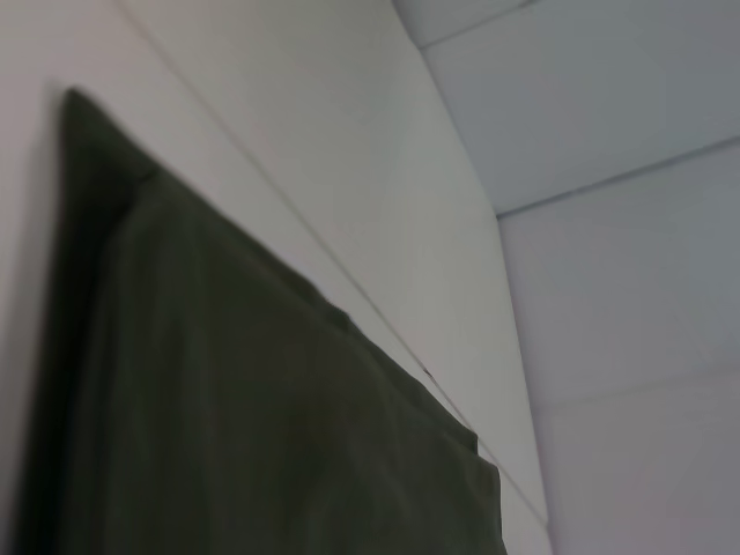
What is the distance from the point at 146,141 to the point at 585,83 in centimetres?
90.6

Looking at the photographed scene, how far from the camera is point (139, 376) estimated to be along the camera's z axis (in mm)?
261

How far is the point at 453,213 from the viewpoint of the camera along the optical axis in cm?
93.0

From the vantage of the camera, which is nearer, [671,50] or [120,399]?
[120,399]

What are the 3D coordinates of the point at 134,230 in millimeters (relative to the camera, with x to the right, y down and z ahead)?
(-93, -21, 289)

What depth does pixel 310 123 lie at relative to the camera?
0.53 m

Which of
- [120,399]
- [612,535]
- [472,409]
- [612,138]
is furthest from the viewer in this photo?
[612,138]

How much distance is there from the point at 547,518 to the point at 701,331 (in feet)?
1.17

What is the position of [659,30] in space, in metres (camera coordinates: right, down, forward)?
(0.422, -0.357, 1.010)

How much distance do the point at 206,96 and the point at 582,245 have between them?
93.4 centimetres

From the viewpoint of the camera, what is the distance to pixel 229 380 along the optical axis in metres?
0.32

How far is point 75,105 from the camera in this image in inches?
11.12

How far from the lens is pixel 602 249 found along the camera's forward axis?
3.869 feet

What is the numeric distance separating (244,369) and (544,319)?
0.89 metres

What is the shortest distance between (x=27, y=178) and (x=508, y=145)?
3.294 ft

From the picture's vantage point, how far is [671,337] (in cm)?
105.3

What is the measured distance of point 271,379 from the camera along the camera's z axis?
1.177ft

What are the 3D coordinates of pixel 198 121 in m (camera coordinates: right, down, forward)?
(-0.086, -0.084, 0.370)

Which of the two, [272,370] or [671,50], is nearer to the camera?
[272,370]

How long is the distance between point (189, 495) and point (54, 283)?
0.09 m

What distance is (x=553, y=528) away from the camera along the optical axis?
3.193 ft

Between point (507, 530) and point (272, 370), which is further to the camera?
point (507, 530)

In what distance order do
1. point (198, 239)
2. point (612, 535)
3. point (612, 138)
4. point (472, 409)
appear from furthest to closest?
point (612, 138), point (612, 535), point (472, 409), point (198, 239)
